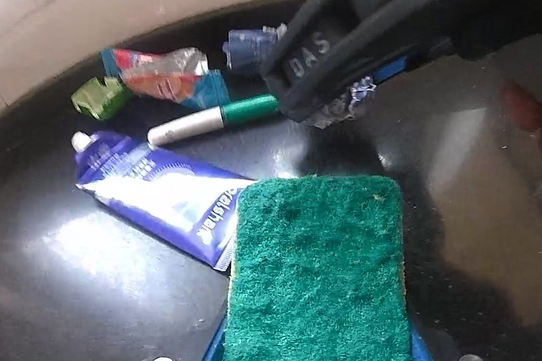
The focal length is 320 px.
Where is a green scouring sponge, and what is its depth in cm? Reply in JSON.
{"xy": [316, 360], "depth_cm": 9.1}
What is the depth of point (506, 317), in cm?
12.7
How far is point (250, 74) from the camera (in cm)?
22.4
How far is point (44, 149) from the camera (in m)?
0.208
